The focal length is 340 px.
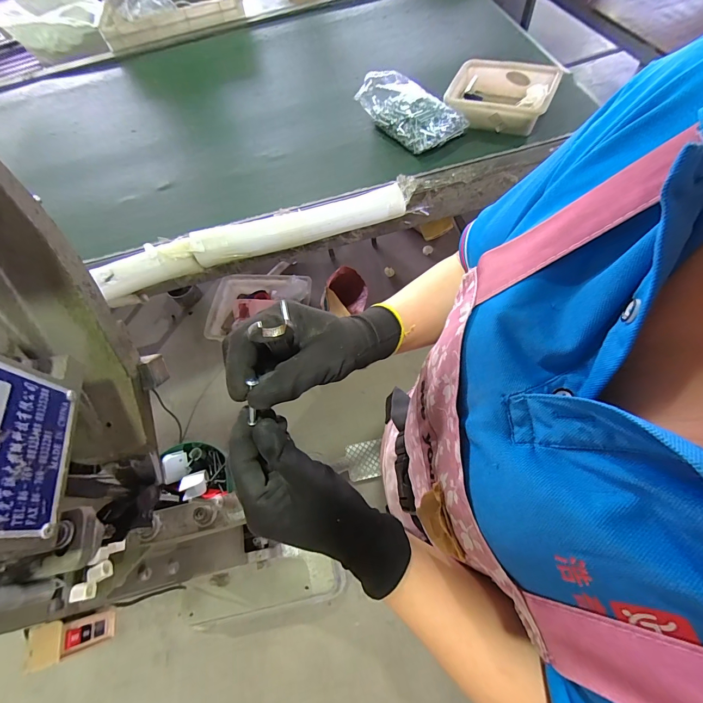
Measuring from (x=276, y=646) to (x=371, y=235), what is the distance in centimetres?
133.9

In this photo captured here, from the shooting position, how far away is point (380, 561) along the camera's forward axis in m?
0.251

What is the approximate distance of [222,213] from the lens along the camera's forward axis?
0.850 metres

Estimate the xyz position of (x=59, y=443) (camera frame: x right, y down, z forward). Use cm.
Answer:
(-14.2, 4.5, 16.6)

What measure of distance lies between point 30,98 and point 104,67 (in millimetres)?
286

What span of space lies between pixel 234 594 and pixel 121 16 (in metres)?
2.271

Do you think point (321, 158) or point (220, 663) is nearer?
point (321, 158)

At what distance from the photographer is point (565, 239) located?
0.193 m

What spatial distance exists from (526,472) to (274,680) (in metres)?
1.405

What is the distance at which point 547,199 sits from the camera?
8.86 inches

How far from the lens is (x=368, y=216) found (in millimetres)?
762

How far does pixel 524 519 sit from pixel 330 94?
125.2cm

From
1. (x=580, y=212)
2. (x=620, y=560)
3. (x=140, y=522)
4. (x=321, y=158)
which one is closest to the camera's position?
(x=620, y=560)

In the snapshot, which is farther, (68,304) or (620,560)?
(68,304)

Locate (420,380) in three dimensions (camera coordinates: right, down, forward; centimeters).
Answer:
(6.2, 2.6, 30.7)

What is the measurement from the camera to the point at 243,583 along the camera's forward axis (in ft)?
3.832

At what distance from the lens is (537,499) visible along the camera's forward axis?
162 mm

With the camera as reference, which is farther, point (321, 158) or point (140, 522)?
point (321, 158)

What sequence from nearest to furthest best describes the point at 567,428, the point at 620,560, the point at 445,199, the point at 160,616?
the point at 620,560 < the point at 567,428 < the point at 445,199 < the point at 160,616

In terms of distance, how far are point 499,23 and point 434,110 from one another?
1.868 ft

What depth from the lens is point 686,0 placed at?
1424 millimetres

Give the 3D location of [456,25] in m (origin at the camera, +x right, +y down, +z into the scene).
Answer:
(0.338, -1.048, 1.095)

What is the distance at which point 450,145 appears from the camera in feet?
2.830
